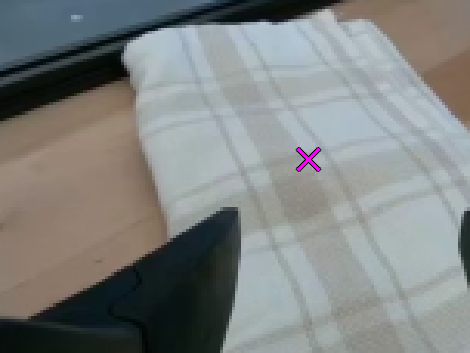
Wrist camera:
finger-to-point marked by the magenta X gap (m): 0.12
